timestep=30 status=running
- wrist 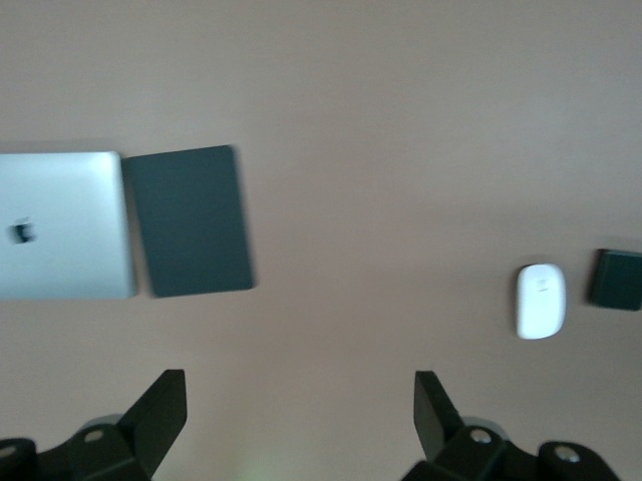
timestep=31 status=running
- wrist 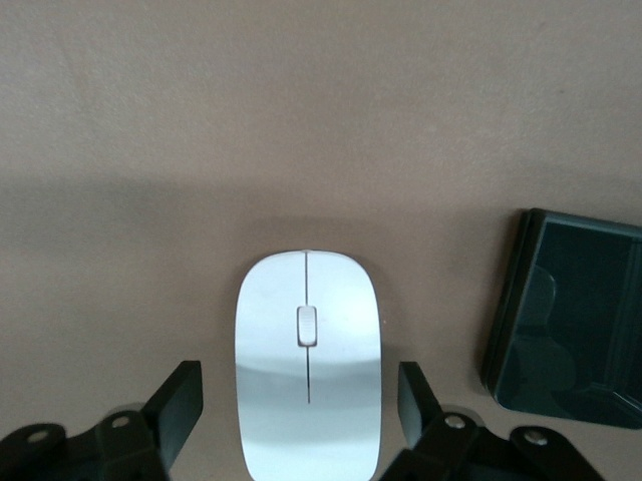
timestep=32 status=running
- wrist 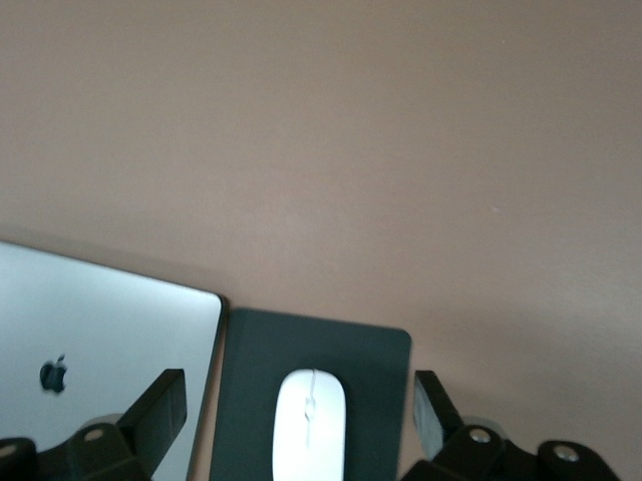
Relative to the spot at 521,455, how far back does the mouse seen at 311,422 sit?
roughly 211 mm
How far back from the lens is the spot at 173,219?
roughly 368 mm
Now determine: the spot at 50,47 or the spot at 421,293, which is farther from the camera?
the spot at 50,47
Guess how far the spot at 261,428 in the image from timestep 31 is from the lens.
roughly 152 mm
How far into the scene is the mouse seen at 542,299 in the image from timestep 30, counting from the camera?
roughly 547 mm
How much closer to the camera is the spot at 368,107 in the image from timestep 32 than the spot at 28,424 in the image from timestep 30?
282 mm
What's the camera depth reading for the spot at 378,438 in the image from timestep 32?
roughly 324 mm
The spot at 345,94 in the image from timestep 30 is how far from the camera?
roughly 521 mm
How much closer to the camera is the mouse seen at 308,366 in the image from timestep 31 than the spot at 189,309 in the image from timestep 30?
436 mm
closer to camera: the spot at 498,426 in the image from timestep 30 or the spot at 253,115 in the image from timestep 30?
the spot at 253,115 in the image from timestep 30
